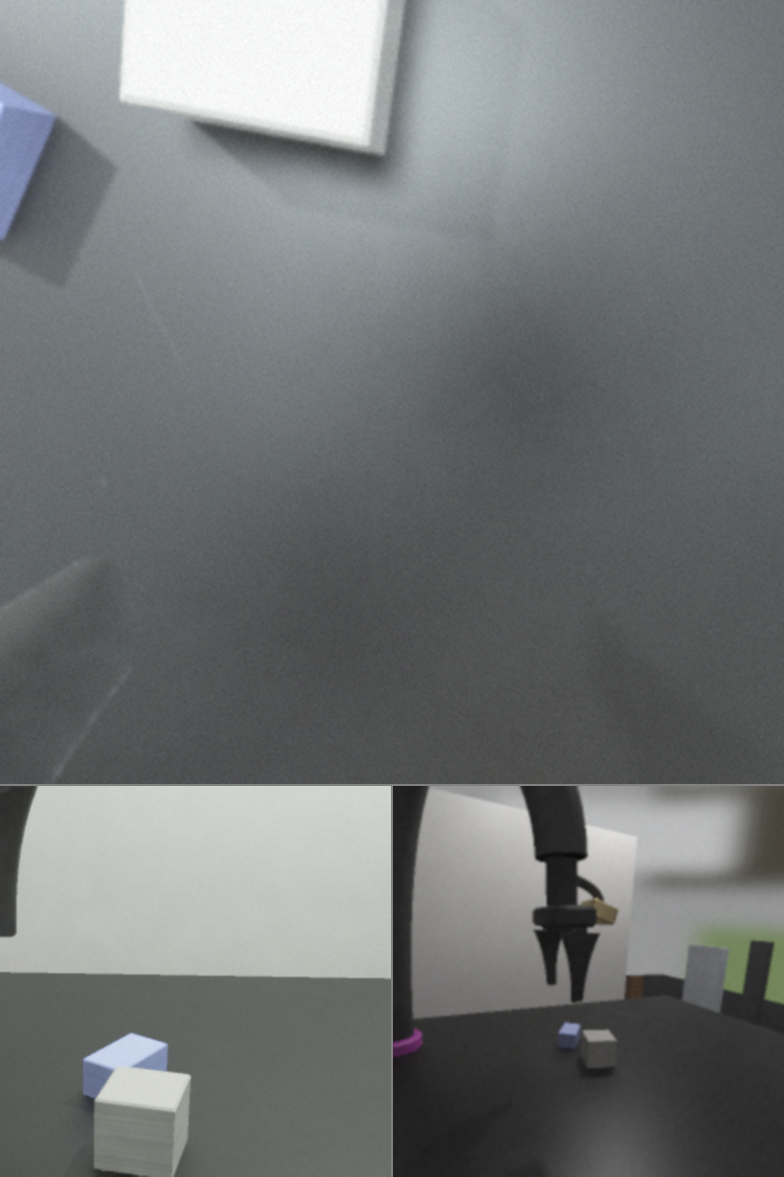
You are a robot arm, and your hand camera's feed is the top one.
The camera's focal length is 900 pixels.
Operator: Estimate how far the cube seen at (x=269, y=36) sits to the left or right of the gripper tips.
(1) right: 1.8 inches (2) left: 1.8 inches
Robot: (2)
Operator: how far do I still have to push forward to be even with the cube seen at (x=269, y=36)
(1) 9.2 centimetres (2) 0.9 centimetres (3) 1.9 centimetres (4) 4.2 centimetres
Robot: (1)
